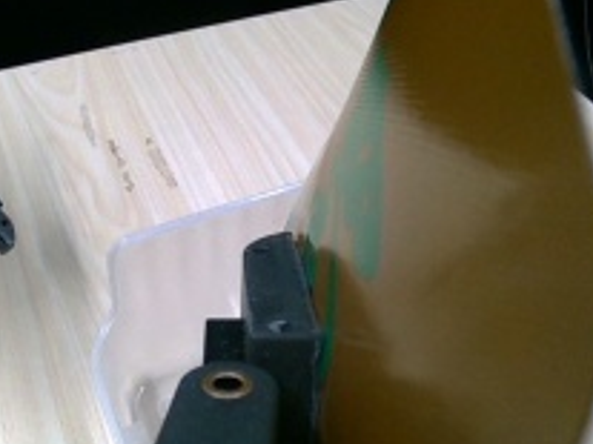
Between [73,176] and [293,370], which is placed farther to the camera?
[73,176]

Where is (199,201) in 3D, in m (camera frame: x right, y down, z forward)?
(-0.060, -0.012, 0.377)

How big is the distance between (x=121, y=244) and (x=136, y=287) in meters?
0.025

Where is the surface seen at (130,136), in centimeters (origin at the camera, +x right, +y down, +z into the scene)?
(-11.2, -5.8, 41.2)

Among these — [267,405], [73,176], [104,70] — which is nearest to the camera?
[267,405]

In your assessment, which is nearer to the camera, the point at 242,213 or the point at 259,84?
the point at 242,213

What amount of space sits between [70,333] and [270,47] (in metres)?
0.288

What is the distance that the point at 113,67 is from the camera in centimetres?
46.4

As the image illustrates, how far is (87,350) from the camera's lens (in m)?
0.301

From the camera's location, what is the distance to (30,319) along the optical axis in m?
0.311

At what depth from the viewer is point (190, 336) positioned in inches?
11.40

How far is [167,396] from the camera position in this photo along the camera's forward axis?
0.287 m

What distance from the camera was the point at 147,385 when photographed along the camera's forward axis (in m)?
0.291

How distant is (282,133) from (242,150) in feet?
0.107

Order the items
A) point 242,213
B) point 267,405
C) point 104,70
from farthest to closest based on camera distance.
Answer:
point 104,70
point 242,213
point 267,405

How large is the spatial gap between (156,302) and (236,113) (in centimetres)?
20.7

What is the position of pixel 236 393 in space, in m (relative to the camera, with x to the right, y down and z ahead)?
(-0.007, 0.019, 0.069)

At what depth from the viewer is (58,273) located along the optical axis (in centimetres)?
33.2

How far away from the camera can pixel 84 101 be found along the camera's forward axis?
0.432 metres

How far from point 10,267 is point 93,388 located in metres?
0.093

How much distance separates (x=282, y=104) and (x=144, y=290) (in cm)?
22.9

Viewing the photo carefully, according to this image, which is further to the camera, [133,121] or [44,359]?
[133,121]

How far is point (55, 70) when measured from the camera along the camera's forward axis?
45.4 centimetres
